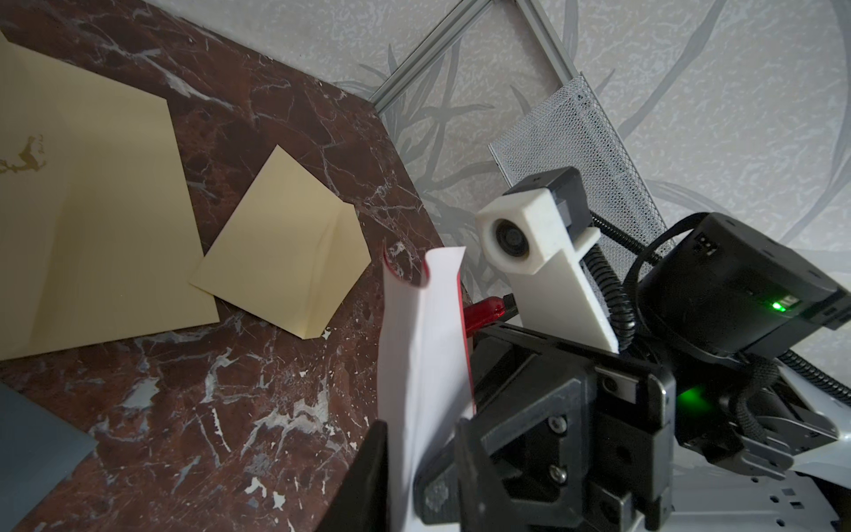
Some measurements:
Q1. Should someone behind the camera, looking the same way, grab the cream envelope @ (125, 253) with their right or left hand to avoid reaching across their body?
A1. Left

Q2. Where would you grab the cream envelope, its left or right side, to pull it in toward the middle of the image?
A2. Right

